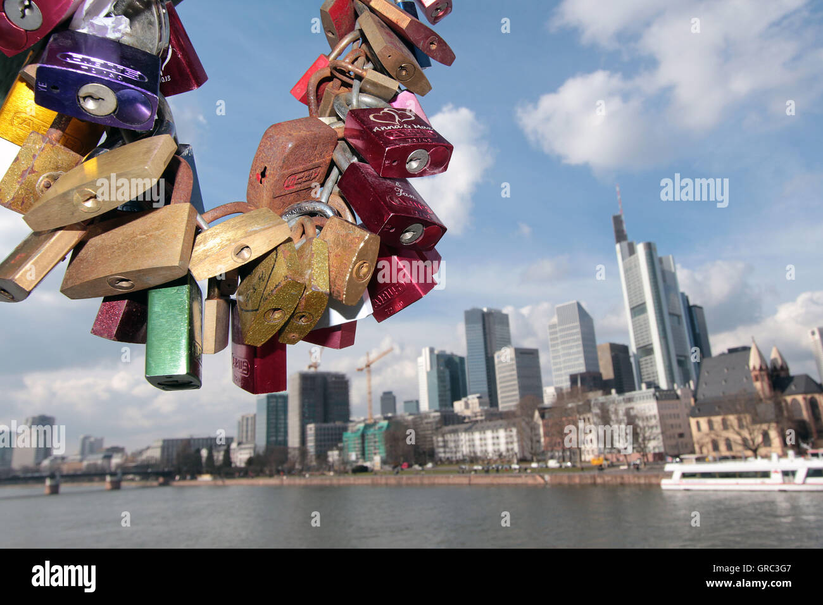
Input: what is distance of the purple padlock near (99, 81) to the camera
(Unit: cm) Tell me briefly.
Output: 18.5 centimeters from the camera.
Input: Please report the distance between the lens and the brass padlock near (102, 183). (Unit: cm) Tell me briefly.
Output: 18.9 centimeters, roughly.
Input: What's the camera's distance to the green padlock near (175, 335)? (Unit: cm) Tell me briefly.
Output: Depth: 20.8 centimeters.
